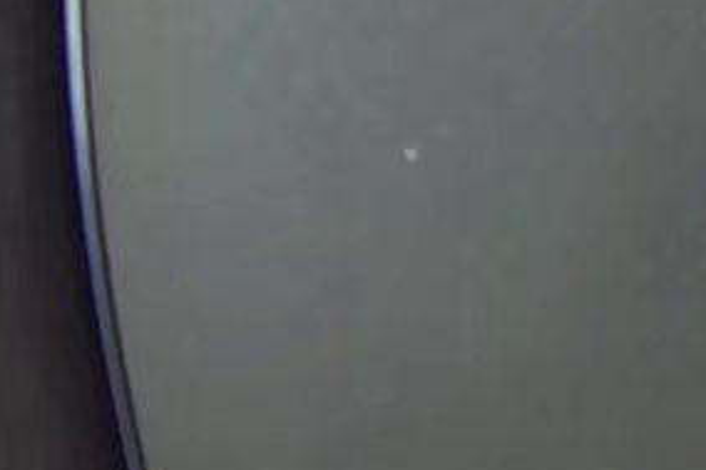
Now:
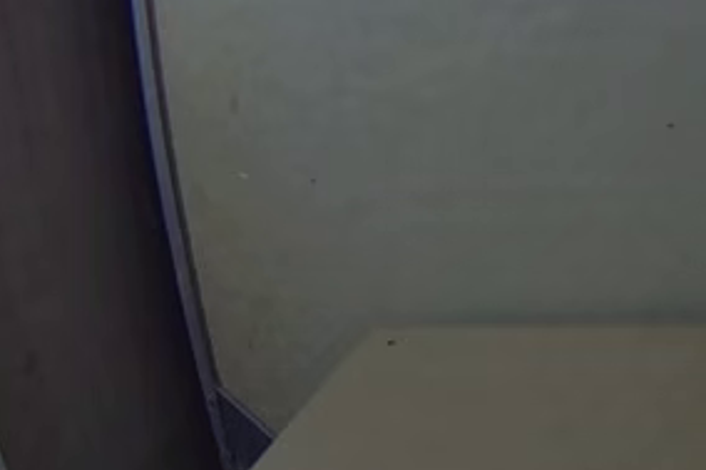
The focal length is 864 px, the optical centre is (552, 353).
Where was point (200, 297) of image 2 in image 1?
out of view
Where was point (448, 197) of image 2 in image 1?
out of view
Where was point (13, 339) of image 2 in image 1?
out of view
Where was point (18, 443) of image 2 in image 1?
out of view
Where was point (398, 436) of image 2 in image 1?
out of view
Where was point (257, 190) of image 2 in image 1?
out of view
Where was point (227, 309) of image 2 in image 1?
out of view
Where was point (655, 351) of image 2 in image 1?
out of view
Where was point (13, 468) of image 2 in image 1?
out of view
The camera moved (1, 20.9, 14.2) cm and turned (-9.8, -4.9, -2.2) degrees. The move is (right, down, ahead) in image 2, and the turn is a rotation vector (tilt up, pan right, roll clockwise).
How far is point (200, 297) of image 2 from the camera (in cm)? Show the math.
In image 1: out of view, so can't triangulate
Depth by eye ≈ 66.5 cm
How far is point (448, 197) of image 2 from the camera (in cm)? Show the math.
In image 1: out of view, so can't triangulate
Depth by eye ≈ 59.9 cm
